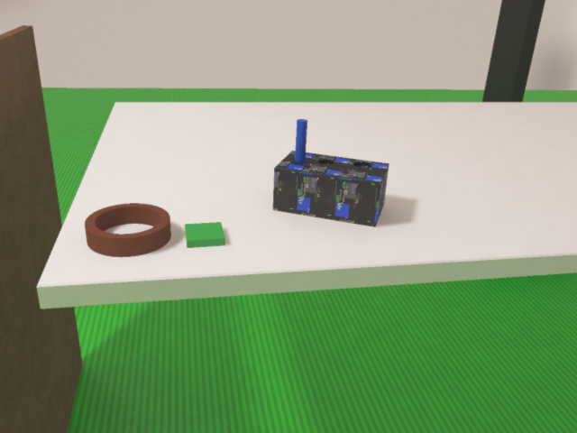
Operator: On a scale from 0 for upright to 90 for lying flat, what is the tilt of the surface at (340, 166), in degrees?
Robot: approx. 90°
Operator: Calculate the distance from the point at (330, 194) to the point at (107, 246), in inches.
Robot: approx. 11 inches
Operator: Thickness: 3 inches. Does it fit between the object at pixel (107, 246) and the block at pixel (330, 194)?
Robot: yes
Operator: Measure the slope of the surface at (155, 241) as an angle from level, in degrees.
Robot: approx. 90°
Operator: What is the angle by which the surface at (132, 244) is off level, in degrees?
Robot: approx. 90°
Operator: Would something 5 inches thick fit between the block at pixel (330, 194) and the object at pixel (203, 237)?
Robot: no
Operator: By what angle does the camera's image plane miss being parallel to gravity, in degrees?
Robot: approx. 25°
